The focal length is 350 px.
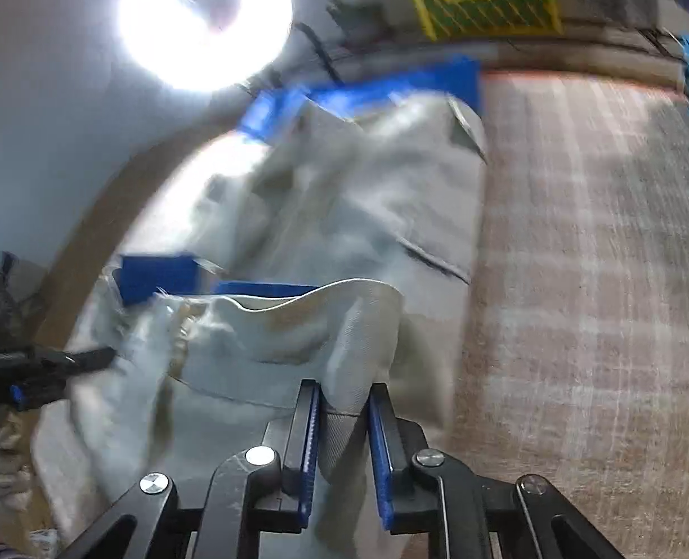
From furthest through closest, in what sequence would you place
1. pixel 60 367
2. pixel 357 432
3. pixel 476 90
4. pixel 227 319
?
pixel 476 90 → pixel 60 367 → pixel 227 319 → pixel 357 432

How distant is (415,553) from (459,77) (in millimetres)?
405

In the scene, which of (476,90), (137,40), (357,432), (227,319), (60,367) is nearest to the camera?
(357,432)

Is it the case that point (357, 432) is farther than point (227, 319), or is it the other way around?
point (227, 319)

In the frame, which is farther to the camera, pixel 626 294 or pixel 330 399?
pixel 626 294

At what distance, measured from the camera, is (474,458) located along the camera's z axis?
5.83 inches

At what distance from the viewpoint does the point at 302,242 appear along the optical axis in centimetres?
22.9

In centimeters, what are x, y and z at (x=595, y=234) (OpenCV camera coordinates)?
(16.5, -3.1, 18.3)

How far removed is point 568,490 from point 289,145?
270mm

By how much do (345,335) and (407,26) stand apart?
105.4 cm

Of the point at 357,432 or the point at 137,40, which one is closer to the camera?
the point at 357,432

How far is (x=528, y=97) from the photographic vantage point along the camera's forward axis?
289mm

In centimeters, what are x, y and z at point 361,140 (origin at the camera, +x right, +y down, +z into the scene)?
(1.3, -10.2, 24.1)

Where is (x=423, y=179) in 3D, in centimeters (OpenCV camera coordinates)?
(5.0, -6.4, 21.3)

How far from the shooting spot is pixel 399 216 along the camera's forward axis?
0.199 metres

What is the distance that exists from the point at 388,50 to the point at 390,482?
3.288ft

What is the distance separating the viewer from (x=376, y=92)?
1.197 ft

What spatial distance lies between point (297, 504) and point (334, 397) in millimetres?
39

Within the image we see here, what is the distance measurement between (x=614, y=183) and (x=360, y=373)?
9.60 inches

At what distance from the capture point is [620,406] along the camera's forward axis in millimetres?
125

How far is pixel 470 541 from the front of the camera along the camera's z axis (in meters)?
0.041

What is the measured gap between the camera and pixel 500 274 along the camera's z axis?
0.202 metres

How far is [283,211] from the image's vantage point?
24.5 centimetres
